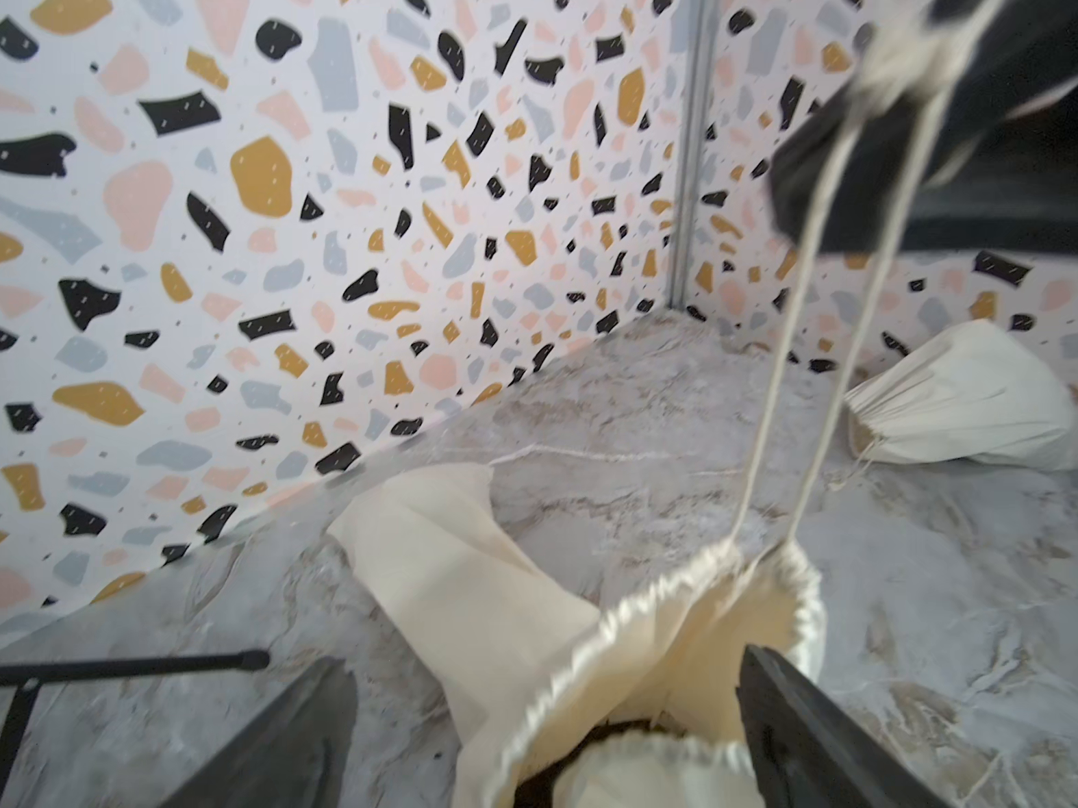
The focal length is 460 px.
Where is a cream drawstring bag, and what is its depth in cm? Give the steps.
Pixel: (973, 398)
Edges: (958, 457), (964, 323)
Apparent span = sqrt((964 - 958)^2 + (457 - 323)^2) = 134 px
Physical span: about 14.6 cm
Depth = focal length * physical span / apparent span = 460 * 14.6 / 134 = 50.1 cm
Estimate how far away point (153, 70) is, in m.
0.360
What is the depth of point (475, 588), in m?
0.384
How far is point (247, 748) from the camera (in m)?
0.067
